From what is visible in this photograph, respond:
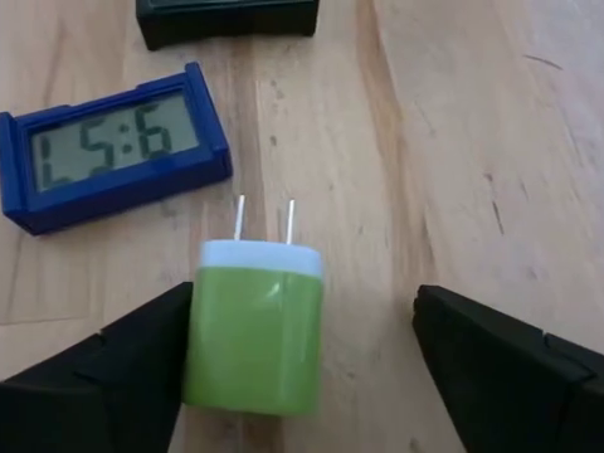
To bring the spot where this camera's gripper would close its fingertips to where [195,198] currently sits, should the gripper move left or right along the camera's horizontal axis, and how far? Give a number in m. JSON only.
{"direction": "left", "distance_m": 0.031}

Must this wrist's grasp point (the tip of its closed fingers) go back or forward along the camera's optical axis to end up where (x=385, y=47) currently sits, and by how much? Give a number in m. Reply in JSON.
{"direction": "forward", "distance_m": 0.027}

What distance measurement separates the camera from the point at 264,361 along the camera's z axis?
0.255ft

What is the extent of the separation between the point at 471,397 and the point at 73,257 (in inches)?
3.97

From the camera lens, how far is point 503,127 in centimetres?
12.9

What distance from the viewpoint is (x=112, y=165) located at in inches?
4.12

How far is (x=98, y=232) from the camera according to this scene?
4.23 inches

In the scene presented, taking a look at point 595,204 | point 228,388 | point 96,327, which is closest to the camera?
point 228,388

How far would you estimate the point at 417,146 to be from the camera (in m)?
0.124

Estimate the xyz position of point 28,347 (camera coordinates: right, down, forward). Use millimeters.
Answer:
(-69, 30, 94)

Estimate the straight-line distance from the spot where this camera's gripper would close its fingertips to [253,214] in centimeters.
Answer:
2.6

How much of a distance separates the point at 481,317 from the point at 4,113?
12.8 cm

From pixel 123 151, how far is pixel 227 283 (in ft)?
0.177

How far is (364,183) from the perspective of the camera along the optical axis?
11.8 centimetres

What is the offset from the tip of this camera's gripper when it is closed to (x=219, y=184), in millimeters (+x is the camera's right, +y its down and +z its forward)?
(-24, -31, 6)

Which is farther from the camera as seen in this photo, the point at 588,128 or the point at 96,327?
the point at 588,128

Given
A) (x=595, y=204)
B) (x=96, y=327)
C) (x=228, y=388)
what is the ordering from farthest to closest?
1. (x=595, y=204)
2. (x=96, y=327)
3. (x=228, y=388)

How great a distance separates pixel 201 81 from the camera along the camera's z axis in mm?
114

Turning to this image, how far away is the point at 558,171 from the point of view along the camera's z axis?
125mm

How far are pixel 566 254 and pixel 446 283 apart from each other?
35 millimetres

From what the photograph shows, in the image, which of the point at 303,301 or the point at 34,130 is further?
the point at 34,130

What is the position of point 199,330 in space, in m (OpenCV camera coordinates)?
(-0.021, 0.021, 0.079)

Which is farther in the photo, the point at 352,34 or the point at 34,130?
the point at 352,34

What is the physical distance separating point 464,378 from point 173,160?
86 millimetres

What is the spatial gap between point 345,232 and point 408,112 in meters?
0.045

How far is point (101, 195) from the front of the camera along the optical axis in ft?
0.334

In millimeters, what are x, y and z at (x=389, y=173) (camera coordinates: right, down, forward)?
(25, -15, 120)
